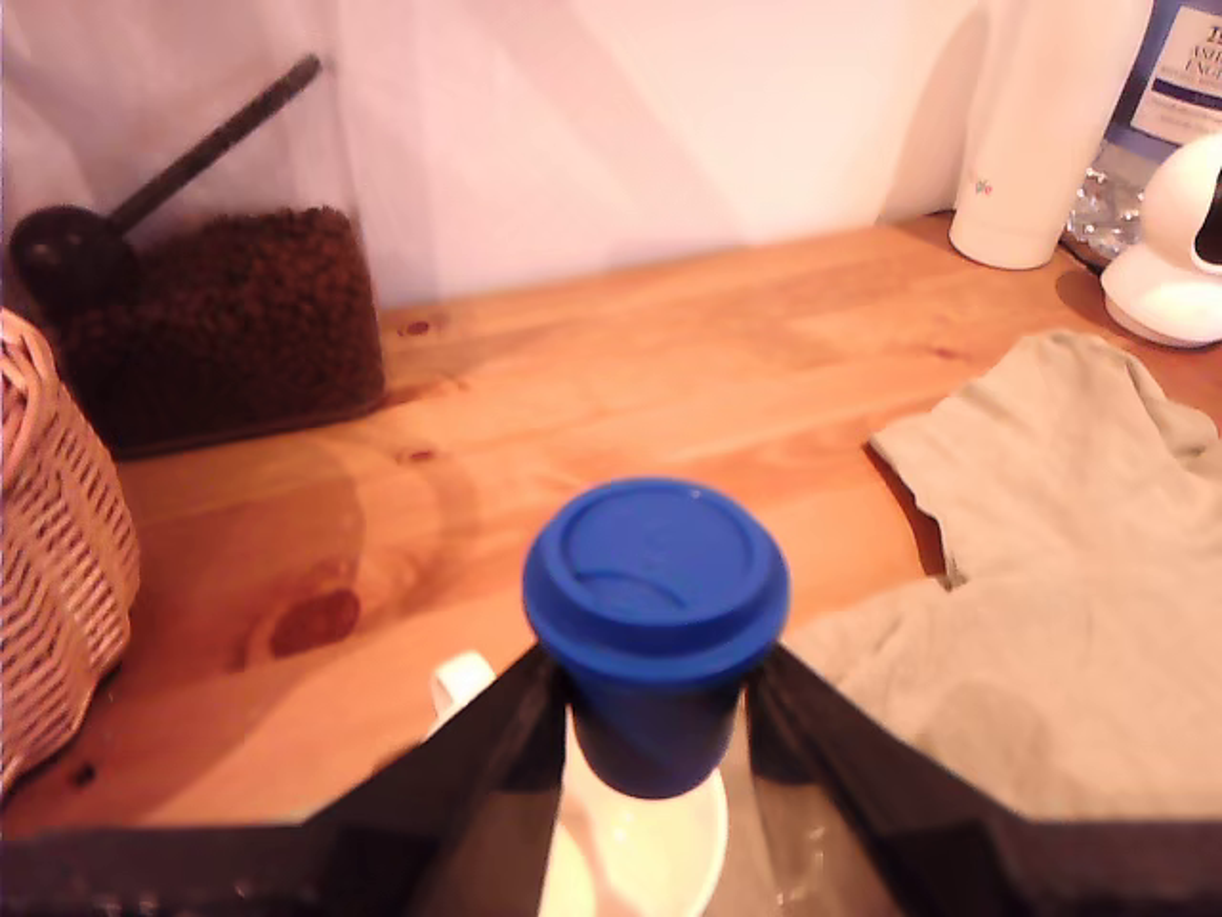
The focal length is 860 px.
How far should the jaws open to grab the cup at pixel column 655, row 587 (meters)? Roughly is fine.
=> My estimate is 0.03 meters.
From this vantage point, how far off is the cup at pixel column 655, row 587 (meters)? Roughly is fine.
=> Its depth is about 0.11 meters.
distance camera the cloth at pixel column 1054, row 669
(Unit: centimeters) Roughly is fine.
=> 34 centimeters.
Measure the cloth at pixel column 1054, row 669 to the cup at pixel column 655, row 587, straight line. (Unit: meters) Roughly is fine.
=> 0.29 meters or so.
